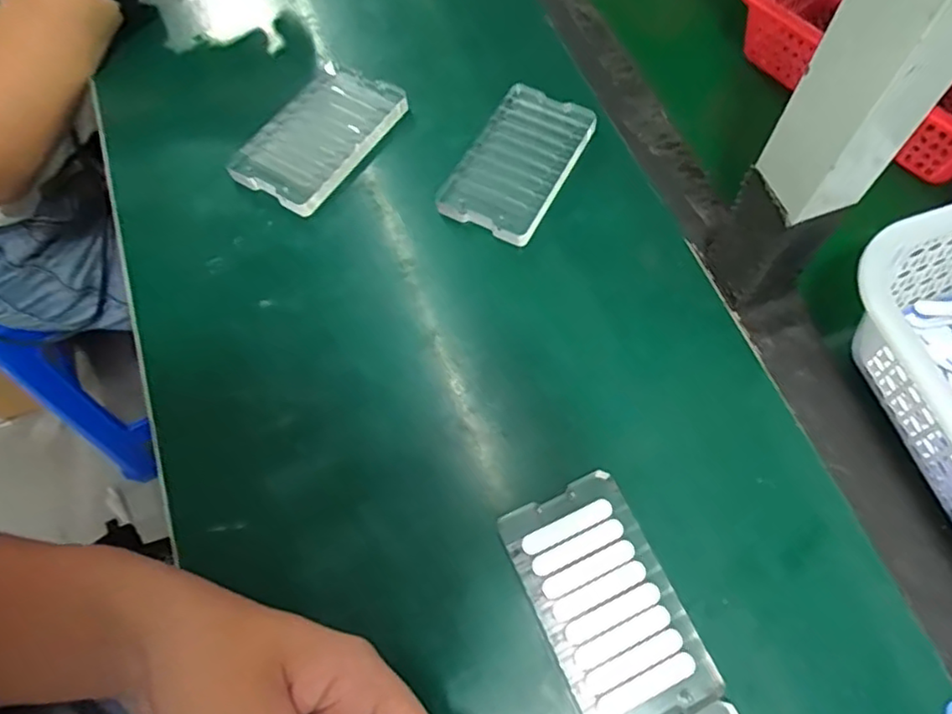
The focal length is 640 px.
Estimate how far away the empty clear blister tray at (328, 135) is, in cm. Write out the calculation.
Edges: (378, 79), (270, 195)
True size ~ 11.1 cm
Apparent size = sqrt((378 - 270)**2 + (195 - 79)**2) = 158 px
Depth = focal length * true size / apparent size = 640 * 11.1 / 158 = 45.0 cm
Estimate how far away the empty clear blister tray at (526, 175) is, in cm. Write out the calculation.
Edges: (573, 103), (493, 236)
True size ~ 10.8 cm
Apparent size = sqrt((573 - 493)**2 + (236 - 103)**2) = 155 px
Depth = focal length * true size / apparent size = 640 * 10.8 / 155 = 44.6 cm
